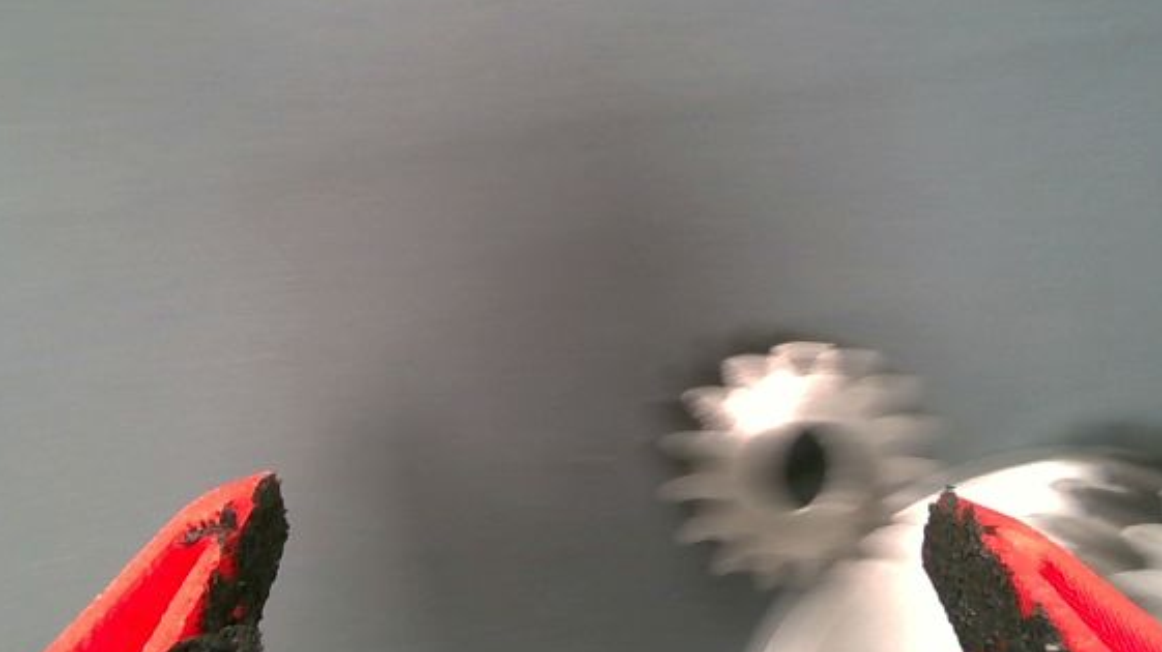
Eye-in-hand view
How wide do my fingers need to spread to hold the smaller gear seen at column 804, row 460? 5.4 cm
How far from the camera would you say the smaller gear seen at column 804, row 460 is? 16.4 cm
